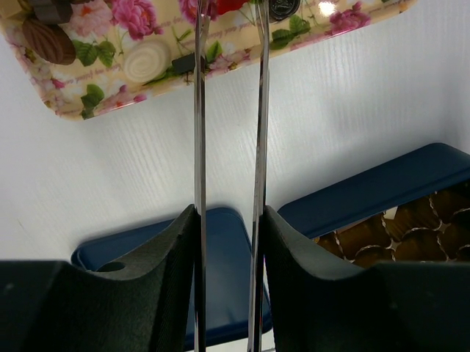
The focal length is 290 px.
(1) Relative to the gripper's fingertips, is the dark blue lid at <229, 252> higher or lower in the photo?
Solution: Lower.
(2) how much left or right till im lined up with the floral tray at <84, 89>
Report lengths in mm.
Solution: left 118
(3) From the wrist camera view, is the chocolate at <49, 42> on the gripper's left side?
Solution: Yes.
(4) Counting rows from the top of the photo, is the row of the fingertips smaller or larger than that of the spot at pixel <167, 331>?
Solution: Smaller.
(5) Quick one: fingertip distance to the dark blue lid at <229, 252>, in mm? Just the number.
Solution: 171
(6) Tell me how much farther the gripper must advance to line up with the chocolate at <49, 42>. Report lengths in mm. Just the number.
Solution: 122
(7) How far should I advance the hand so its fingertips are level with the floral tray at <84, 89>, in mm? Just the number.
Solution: 121
